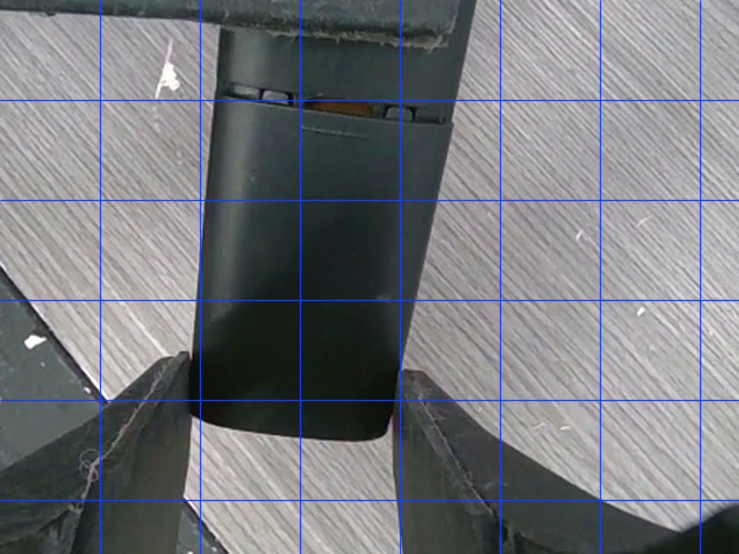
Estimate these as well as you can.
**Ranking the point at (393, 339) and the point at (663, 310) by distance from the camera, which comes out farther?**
The point at (663, 310).

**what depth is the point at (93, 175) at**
0.290 metres.

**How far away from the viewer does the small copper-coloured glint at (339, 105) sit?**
0.124 metres.

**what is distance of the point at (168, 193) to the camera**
0.288 metres.

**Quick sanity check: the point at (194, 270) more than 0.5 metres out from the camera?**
No.

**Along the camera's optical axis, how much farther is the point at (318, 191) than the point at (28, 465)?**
0.037 metres.

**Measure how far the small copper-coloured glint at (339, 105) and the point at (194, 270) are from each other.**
0.175 metres.

